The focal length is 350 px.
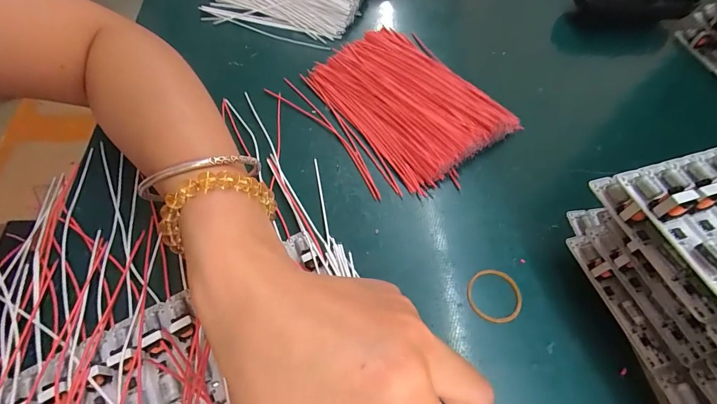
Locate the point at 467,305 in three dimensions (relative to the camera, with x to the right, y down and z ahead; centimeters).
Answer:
(6.3, 6.0, 20.2)

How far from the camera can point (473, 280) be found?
20.8 cm

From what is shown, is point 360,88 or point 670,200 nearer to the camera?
point 670,200

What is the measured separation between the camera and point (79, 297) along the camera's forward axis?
0.195 meters

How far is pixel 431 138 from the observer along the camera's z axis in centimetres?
25.2

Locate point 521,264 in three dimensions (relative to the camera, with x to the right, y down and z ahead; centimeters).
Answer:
(10.0, 3.8, 21.4)

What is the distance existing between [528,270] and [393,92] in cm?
16.1

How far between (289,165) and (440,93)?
0.128 metres

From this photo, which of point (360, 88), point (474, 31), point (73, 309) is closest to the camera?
point (73, 309)

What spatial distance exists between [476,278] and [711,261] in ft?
0.331

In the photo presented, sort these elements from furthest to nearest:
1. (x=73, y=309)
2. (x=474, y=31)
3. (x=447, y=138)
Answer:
(x=474, y=31), (x=447, y=138), (x=73, y=309)

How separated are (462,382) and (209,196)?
132 millimetres

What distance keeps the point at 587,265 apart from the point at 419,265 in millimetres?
94

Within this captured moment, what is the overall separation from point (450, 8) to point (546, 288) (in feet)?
1.082

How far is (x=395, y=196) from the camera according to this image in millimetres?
238

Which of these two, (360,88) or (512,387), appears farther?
(360,88)

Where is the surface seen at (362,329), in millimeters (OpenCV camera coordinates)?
(1, 46, 126)

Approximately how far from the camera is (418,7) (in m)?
0.385

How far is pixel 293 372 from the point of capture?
0.117 metres

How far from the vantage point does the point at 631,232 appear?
6.48 inches

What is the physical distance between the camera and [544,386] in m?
0.181

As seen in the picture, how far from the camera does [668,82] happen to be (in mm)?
343

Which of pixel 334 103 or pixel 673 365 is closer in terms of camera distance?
pixel 673 365
